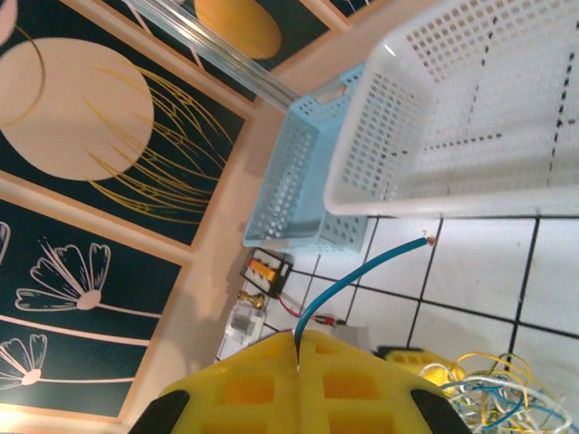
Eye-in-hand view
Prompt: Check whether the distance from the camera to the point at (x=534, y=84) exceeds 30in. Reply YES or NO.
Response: NO

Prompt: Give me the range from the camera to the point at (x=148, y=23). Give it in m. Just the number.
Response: 0.691

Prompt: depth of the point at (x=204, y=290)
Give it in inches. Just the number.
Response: 29.9

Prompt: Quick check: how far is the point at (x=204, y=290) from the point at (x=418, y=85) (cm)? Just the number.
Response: 56.0

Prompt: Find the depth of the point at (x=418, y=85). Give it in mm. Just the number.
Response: 490

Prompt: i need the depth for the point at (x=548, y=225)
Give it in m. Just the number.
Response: 0.319

